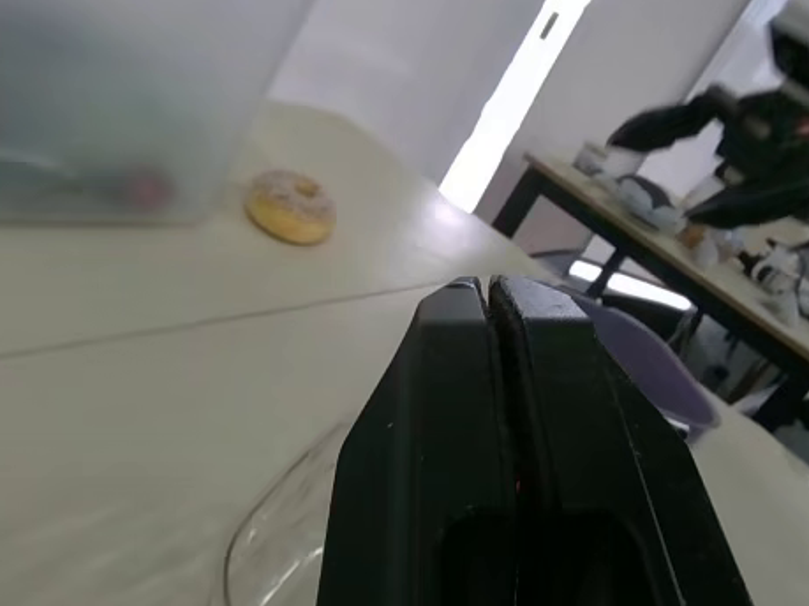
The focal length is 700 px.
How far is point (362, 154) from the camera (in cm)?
85.6
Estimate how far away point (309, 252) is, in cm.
56.9
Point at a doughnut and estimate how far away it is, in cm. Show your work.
Position in the image: (289, 203)
Edges: (250, 190), (333, 224)
Size in the image = sqrt((333 - 250)^2 + (224 - 190)^2) = 90 px
True size: about 7.4 cm
Distance = focal length * true size / size in the image = 700 * 7.4 / 90 = 57.6 cm
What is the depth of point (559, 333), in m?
0.075
